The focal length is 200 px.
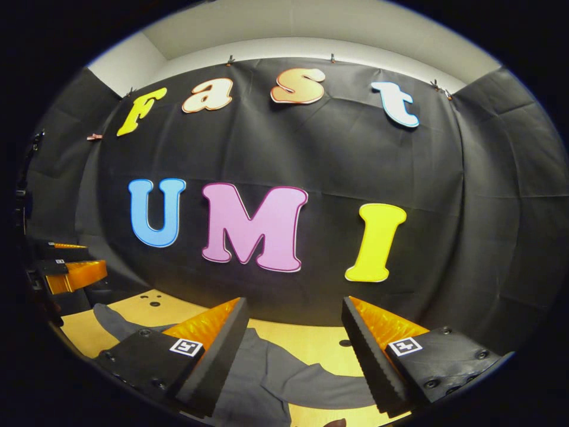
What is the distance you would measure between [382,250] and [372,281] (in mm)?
130

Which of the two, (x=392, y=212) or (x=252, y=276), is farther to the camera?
(x=252, y=276)

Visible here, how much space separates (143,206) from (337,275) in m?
0.794

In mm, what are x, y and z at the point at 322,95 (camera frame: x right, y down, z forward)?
(138, -507, 577)

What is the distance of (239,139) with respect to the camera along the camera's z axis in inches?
23.57

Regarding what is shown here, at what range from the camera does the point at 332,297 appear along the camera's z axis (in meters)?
0.596

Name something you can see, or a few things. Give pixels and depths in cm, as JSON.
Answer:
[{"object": "wooden table", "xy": [315, 340], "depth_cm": 53.5}]

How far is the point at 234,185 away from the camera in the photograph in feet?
1.958

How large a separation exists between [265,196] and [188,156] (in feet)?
1.180

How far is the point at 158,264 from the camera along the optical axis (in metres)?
0.661

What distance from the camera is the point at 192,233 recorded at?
0.627 m

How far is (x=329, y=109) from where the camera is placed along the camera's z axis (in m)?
0.570

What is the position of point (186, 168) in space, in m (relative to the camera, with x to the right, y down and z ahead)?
(-0.363, -0.192, 0.624)

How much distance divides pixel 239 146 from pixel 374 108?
0.523 metres

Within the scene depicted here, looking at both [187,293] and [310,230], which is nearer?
[310,230]

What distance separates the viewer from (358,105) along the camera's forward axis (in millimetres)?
560

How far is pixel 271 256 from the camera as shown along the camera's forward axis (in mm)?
594
